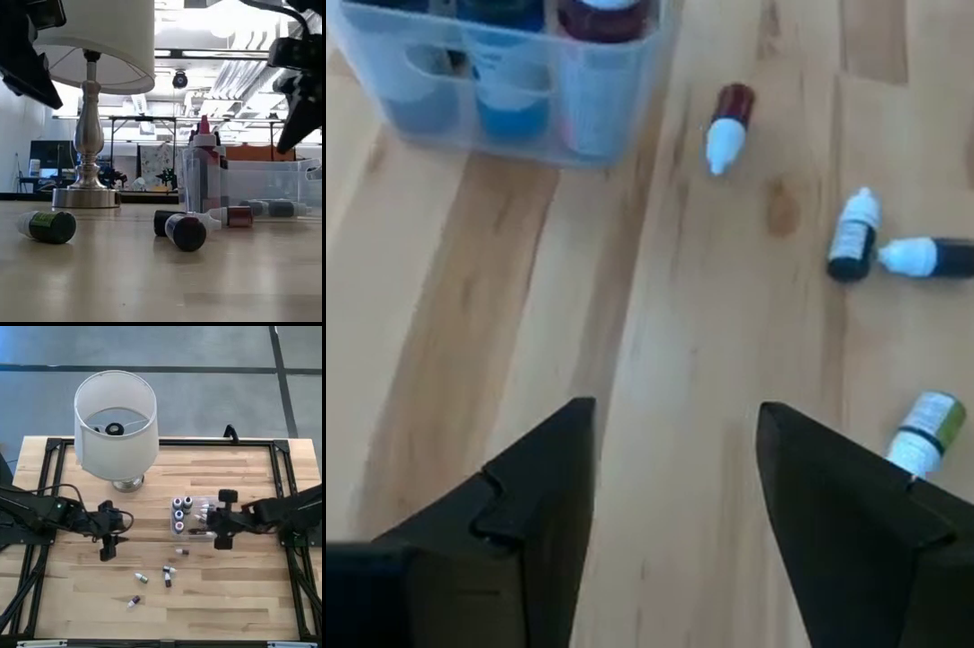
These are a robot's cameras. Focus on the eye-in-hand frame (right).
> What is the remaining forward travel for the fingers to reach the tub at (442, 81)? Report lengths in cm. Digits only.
15.4
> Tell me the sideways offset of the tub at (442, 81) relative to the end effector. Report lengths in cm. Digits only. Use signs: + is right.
-8.8
